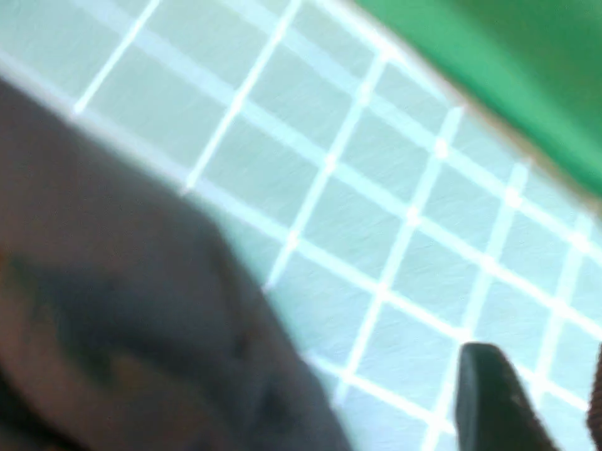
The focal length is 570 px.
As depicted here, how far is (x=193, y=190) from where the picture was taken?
0.724ft

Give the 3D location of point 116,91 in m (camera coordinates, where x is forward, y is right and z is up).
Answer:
(0.221, -0.069, 0.050)

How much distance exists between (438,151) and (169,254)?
4.93 inches

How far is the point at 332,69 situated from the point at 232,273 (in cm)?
9.9

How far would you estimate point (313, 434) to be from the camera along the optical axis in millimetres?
212

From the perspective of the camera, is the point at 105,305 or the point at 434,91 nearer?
the point at 105,305

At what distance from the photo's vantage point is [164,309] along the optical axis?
0.680 feet

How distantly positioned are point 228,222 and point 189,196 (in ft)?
0.06

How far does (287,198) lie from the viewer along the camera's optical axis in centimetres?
23.0

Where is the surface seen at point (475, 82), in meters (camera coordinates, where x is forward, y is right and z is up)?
(0.256, 0.080, 0.065)

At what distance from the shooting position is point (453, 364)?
0.764ft

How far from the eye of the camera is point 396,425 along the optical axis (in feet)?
0.72

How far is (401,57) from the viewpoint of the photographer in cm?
26.0

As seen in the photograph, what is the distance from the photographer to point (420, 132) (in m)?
0.25

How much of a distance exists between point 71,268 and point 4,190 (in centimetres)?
3.5

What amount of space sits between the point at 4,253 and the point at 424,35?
0.620 ft

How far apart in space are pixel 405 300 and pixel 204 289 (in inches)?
3.22

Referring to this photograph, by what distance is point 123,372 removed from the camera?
197mm

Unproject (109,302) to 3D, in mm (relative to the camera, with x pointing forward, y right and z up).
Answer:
(202, -66, -27)
